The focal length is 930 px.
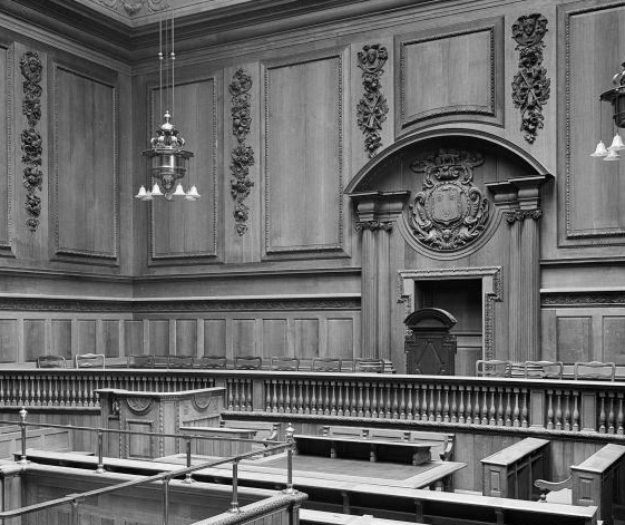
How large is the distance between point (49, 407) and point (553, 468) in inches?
264

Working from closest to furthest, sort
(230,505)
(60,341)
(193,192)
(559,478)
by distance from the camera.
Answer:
1. (230,505)
2. (559,478)
3. (193,192)
4. (60,341)

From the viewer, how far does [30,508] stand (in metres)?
4.51

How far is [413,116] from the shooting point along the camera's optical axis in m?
15.6

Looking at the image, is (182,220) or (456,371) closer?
(456,371)

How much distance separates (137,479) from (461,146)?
10581 millimetres

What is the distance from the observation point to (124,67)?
1808 cm

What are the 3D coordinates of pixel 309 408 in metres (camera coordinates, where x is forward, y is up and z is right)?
(11.76, -1.81, -0.05)

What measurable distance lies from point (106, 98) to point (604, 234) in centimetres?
939

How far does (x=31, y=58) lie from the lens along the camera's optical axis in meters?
15.6

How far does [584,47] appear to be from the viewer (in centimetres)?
1429

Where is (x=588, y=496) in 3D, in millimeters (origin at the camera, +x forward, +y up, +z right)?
(8569, -2038, 2403)

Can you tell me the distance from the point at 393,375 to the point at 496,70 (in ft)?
19.6

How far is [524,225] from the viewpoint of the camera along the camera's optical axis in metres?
14.6

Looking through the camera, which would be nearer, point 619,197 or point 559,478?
point 559,478

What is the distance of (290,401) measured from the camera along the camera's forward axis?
11.9 m

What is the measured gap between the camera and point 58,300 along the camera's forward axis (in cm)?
1596

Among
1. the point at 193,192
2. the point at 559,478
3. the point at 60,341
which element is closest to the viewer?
the point at 559,478

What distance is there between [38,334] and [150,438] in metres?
5.72

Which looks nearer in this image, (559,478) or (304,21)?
(559,478)

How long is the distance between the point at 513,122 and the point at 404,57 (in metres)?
2.21

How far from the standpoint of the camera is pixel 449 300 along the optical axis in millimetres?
15564

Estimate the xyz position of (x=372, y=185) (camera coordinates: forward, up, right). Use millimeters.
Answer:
(15826, 1308, 1008)
